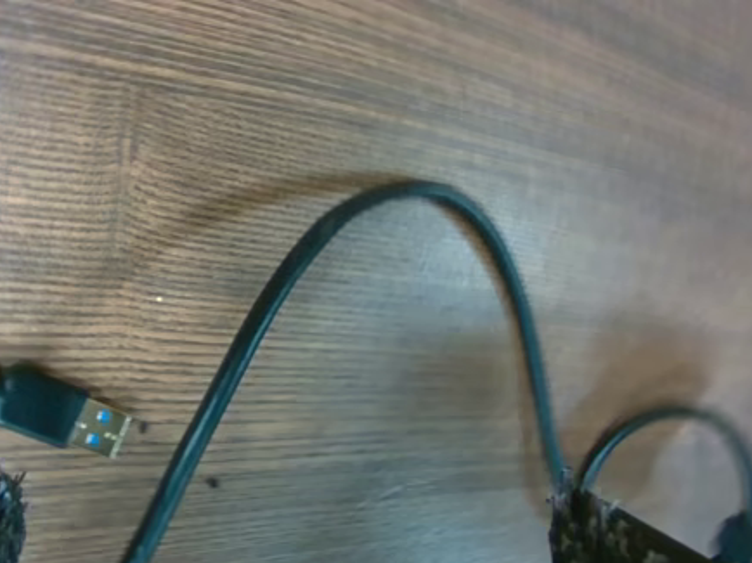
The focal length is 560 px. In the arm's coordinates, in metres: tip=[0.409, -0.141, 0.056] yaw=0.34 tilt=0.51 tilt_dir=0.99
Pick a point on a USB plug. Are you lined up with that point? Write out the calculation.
USB plug: at (47, 409)
Going straight down, the gripper lands at: (192, 397)
Gap right in the picture ~ -0.037 m
Gap up in the picture ~ 0.003 m
Picture right, in the arm's axes = (cos(yaw), sin(yaw)) = (cos(0.34), sin(0.34)) = (0.943, 0.333)
Picture up, in the arm's axes = (-sin(yaw), cos(yaw)) = (-0.333, 0.943)
Move = gap right * picture right + gap up * picture up = -0.037 * (0.943, 0.333) + 0.003 * (-0.333, 0.943) = (-0.036, -0.009) m
Target = tip + move = (0.409, -0.141) + (-0.036, -0.009) = (0.373, -0.150) m
Length of the move = sqrt((-0.036)**2 + (-0.009)**2) = 0.037 m
Lined up (within 0.02 m)? 0.037 >= 0.02, so no
